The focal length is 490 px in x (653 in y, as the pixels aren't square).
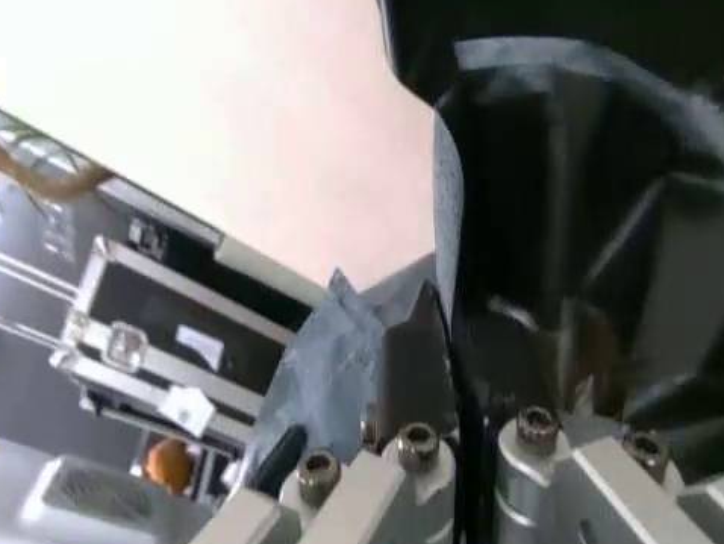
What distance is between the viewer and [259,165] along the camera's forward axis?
0.678 m

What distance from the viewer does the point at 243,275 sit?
134.9cm

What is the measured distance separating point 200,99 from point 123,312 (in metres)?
0.660

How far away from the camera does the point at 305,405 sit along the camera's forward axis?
23.8cm

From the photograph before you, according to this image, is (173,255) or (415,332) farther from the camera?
(173,255)

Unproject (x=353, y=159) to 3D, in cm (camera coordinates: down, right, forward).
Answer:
(-10.5, -1.0, 62.5)

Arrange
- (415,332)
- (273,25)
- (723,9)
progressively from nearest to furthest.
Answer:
(415,332) < (723,9) < (273,25)

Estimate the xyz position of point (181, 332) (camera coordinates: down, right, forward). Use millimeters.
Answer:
(108, -423, 1172)

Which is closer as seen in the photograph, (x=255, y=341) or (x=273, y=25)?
(x=273, y=25)

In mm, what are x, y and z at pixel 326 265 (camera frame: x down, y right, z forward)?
(-7, -58, 820)

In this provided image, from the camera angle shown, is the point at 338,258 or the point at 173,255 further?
the point at 173,255

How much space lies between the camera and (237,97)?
0.597m

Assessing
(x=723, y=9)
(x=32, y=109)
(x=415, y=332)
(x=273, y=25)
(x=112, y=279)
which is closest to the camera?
(x=415, y=332)

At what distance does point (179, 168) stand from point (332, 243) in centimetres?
23.4

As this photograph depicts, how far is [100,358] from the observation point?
1.100 m

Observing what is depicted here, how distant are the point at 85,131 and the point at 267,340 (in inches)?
25.07

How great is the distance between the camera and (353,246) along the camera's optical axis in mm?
766

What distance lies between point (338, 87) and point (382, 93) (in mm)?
49

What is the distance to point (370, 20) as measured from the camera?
0.482 m

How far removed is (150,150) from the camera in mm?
705

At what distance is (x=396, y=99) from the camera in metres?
0.541

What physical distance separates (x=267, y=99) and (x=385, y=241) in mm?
240

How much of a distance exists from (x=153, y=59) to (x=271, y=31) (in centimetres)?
15.9
